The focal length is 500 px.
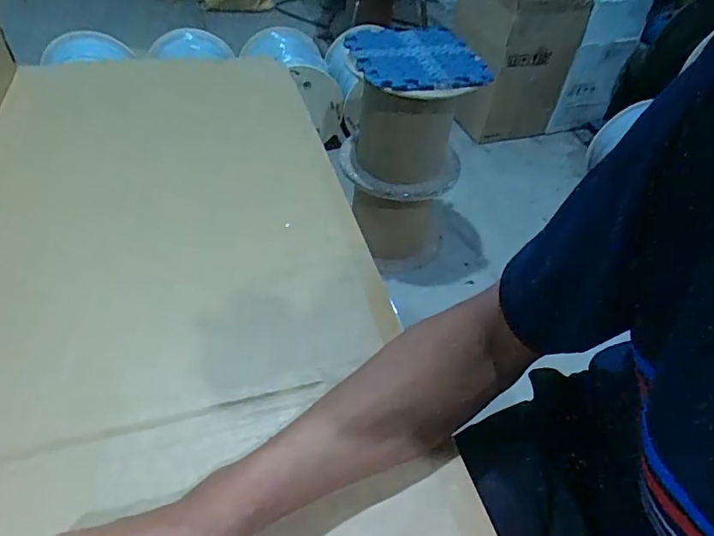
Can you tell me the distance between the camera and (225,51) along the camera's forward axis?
5.687 feet

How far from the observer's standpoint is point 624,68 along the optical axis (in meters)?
2.174

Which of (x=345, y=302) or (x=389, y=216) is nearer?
(x=345, y=302)

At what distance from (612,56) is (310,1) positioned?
1.365 meters

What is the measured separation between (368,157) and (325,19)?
1.394m

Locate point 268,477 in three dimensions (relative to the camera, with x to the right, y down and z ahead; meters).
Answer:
(-0.056, 0.131, 0.311)

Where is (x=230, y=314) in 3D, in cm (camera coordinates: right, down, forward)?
(-11.8, 4.4, 46.5)

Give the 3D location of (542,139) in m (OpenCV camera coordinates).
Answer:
(0.845, -0.587, 2.259)

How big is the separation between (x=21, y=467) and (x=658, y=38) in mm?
2596

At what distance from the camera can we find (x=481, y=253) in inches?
67.81

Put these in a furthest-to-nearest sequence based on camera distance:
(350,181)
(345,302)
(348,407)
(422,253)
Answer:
1. (422,253)
2. (350,181)
3. (345,302)
4. (348,407)

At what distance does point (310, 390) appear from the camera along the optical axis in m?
0.424

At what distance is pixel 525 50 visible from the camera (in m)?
1.934

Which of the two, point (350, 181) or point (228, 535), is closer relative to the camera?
point (228, 535)

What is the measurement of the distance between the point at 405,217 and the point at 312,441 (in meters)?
1.263

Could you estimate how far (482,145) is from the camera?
2.117 metres

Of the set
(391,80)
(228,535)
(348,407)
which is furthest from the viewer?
(391,80)

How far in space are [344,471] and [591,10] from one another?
86.48 inches

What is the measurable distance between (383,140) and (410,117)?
0.117 meters

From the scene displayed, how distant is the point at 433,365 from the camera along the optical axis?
356 mm

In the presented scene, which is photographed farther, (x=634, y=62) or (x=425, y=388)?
(x=634, y=62)

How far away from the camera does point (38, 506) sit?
0.352m

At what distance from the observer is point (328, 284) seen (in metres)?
0.504
